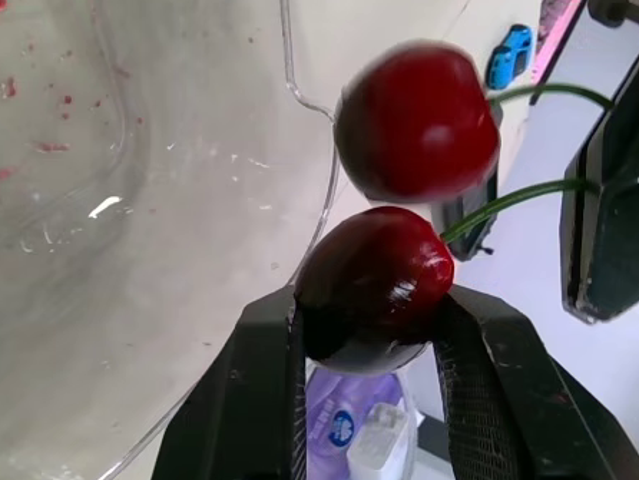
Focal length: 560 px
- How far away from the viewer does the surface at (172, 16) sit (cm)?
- 20cm
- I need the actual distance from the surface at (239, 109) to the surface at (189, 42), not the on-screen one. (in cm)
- 4cm
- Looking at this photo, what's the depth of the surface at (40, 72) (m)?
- 0.17m
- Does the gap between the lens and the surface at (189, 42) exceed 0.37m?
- no
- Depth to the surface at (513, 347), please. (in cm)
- 7cm
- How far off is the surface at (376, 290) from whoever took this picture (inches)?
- 3in
